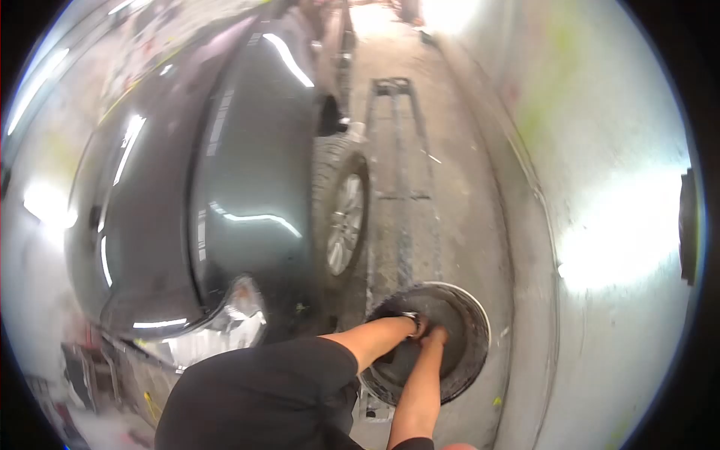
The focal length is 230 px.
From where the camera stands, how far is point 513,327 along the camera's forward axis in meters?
0.873

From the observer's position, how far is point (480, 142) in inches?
50.17

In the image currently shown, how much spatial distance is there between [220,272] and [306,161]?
0.290m

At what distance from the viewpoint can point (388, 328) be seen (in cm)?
37.4

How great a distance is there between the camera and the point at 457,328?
0.536m

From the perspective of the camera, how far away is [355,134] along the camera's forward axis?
1.554 metres

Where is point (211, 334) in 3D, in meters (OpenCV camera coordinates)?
(-0.309, 0.251, 0.430)

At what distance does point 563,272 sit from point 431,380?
64.9 centimetres

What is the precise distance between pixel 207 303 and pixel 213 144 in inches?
10.95

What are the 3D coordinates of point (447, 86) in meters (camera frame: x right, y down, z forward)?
(0.823, -1.110, 1.429)

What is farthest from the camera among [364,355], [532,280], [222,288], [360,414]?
[532,280]

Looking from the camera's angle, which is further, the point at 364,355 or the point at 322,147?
the point at 322,147

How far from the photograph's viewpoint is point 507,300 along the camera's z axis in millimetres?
975

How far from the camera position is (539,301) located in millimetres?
692

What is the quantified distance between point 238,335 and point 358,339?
0.372 metres

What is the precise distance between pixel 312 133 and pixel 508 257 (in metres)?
1.197

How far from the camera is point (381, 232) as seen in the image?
4.443 feet

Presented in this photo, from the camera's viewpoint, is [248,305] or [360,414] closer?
[248,305]

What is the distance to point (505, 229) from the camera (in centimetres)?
109.3

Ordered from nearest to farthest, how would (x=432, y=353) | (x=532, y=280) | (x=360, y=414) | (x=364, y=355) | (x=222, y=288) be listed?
(x=364, y=355) < (x=222, y=288) < (x=432, y=353) < (x=360, y=414) < (x=532, y=280)

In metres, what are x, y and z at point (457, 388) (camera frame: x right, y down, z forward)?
(0.246, 0.349, 0.361)

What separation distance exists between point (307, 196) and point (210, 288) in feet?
0.890
